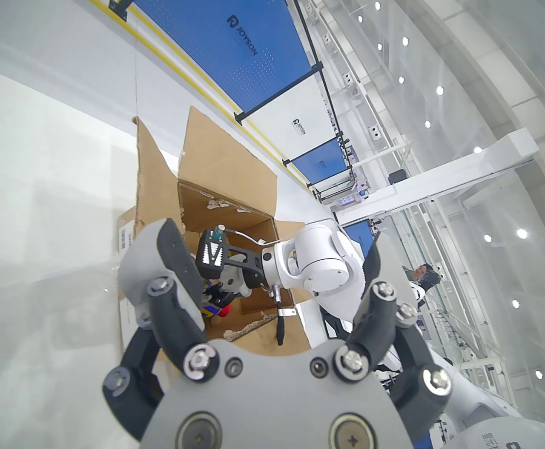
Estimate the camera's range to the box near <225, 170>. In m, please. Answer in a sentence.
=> The picture puts the box near <225, 170> at a depth of 0.384 metres.
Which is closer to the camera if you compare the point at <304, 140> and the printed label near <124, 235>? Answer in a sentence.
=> In the depth comparison of the point at <304, 140> and the printed label near <124, 235>, the closer one is the printed label near <124, 235>.
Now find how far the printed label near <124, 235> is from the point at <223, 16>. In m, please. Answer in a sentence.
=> Measured in 3D, the distance from the point at <223, 16> to the printed label near <124, 235> is 2.068 metres.
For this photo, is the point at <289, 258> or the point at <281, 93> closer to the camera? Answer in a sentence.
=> Of the point at <289, 258> and the point at <281, 93>, the one in front from the camera's view is the point at <289, 258>.
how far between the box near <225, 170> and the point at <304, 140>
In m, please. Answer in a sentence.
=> The box near <225, 170> and the point at <304, 140> are 3.102 metres apart.
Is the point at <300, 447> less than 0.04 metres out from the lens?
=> nope
